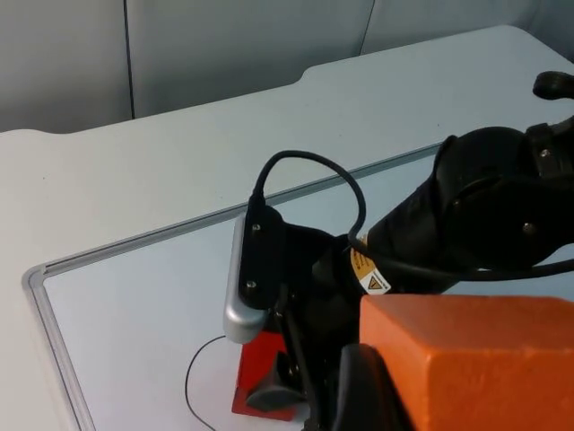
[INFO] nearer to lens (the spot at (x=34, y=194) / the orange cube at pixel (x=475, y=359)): orange cube at pixel (x=475, y=359)
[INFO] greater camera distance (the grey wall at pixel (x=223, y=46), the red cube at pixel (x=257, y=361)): grey wall
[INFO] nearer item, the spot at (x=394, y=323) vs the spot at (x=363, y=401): spot at (x=363, y=401)
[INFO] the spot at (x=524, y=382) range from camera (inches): 3.5
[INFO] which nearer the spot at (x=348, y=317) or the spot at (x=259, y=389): spot at (x=348, y=317)
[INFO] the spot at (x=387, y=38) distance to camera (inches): 37.2
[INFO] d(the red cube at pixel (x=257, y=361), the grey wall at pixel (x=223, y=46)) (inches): 20.2
